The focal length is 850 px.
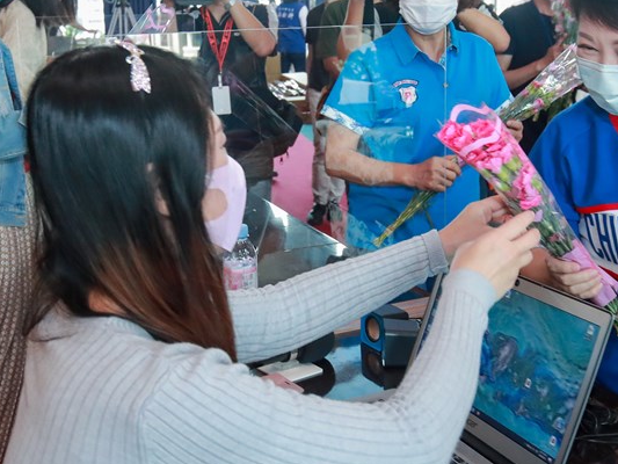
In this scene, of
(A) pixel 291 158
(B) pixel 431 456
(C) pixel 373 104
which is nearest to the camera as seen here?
(B) pixel 431 456

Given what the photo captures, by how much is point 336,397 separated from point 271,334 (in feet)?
0.82

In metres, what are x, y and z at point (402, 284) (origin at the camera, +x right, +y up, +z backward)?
(0.14, -0.08, -1.28)

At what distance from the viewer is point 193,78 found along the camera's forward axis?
934 mm

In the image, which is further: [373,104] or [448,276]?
[373,104]

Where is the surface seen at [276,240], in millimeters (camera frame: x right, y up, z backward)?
(-84, -23, -2258)

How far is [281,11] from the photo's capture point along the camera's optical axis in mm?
6395

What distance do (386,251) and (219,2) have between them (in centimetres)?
183

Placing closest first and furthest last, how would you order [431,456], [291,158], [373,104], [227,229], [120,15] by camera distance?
[431,456], [227,229], [373,104], [291,158], [120,15]

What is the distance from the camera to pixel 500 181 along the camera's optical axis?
3.72 ft

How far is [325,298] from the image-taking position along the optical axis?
124 centimetres

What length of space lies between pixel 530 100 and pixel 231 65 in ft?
2.93

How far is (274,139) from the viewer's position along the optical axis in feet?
8.17

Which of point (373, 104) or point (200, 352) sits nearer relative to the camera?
point (200, 352)

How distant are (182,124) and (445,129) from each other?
1.29 ft

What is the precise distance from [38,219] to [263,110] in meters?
1.44

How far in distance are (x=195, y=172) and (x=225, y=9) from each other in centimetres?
206

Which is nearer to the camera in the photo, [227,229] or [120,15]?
[227,229]

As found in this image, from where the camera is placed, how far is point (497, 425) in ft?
3.92

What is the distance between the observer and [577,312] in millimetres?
1083

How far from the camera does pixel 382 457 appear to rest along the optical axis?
0.80m

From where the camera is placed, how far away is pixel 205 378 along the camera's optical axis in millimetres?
791

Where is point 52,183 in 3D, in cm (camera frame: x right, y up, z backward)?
(-27, 5, -91)
